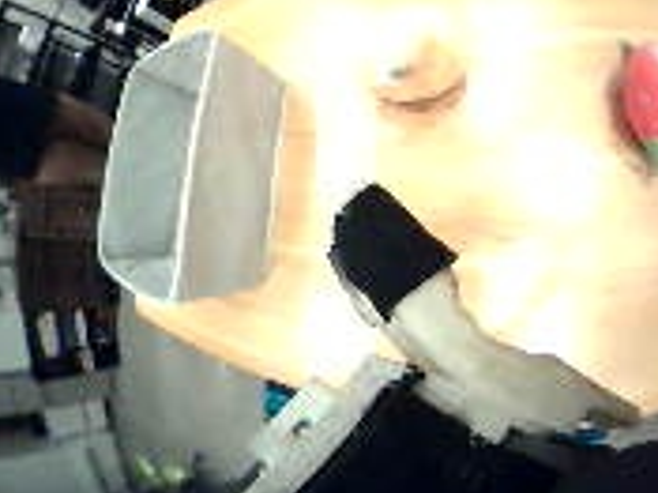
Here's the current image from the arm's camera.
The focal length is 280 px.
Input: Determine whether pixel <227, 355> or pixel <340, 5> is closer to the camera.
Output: pixel <340, 5>
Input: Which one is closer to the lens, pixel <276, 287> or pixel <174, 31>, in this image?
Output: pixel <276, 287>
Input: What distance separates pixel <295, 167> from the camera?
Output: around 0.399 m
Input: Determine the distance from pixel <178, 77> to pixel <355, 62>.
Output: around 0.306 m
